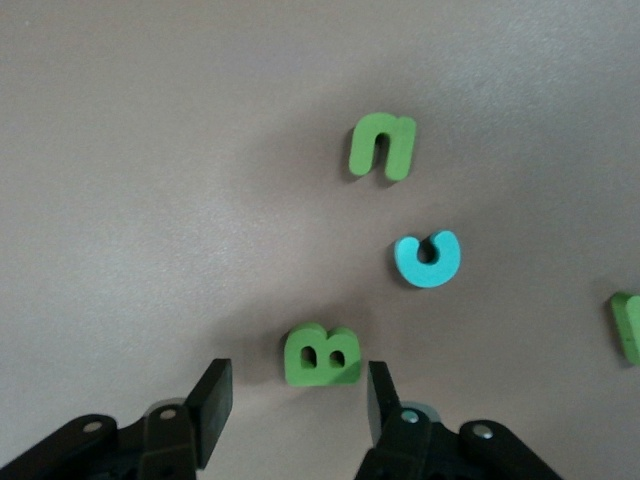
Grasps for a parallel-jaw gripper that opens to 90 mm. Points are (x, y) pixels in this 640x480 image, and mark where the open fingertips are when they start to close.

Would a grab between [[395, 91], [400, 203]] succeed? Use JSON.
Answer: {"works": true}

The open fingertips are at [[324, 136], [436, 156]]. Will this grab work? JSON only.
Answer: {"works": true}

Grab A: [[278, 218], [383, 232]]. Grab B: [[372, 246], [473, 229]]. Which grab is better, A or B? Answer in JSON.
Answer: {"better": "B", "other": "misses"}

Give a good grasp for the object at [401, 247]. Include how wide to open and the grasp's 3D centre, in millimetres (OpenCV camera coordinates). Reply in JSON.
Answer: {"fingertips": [[395, 303], [458, 206]], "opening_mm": 47, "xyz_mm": [43, 5, 159]}

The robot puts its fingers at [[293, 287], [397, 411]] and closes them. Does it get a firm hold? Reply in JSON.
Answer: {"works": false, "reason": "slips"}

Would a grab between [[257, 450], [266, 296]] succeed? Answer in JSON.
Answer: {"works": false, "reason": "misses"}

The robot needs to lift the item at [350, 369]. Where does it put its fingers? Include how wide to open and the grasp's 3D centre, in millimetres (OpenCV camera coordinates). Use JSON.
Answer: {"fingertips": [[244, 351], [415, 355]], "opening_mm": 72, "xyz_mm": [3, 46, 164]}

